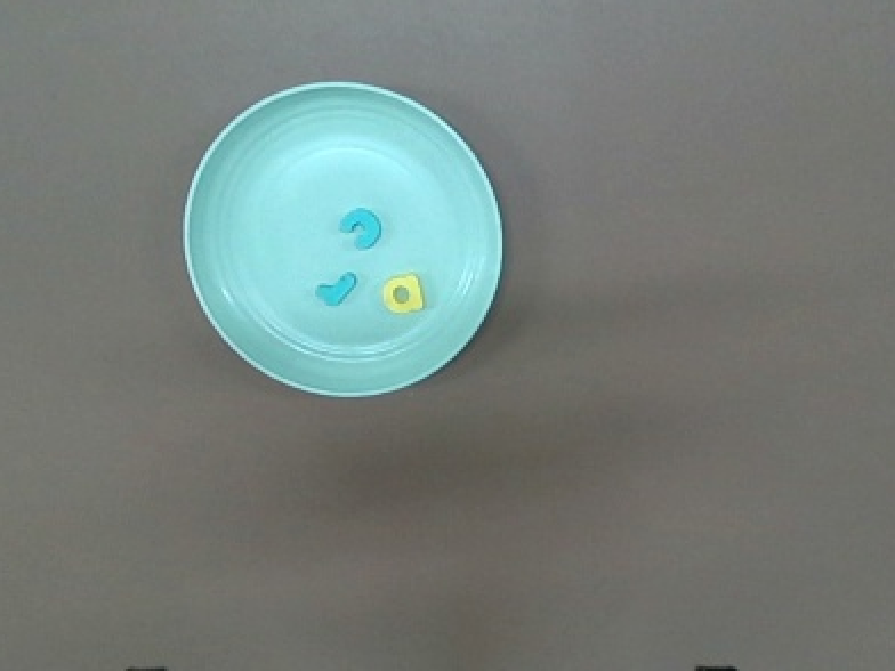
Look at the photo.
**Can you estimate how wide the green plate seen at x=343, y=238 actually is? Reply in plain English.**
The green plate seen at x=343, y=238 is roughly 0.196 meters across.

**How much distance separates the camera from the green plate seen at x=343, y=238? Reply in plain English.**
The green plate seen at x=343, y=238 lies at roughly 0.570 meters from the camera.

